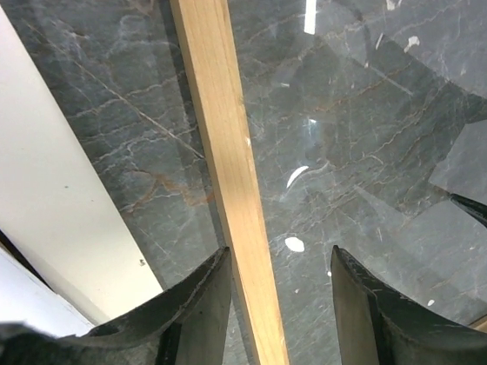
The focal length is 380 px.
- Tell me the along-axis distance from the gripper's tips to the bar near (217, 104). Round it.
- 0.05 m
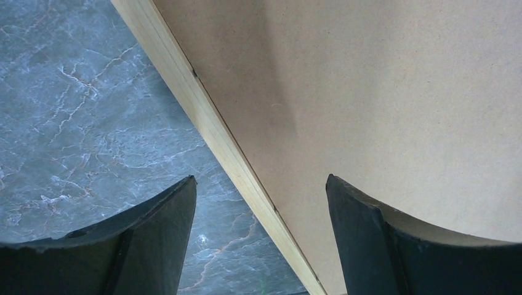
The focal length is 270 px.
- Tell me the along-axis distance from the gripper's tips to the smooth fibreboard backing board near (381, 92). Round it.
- 0.05 m
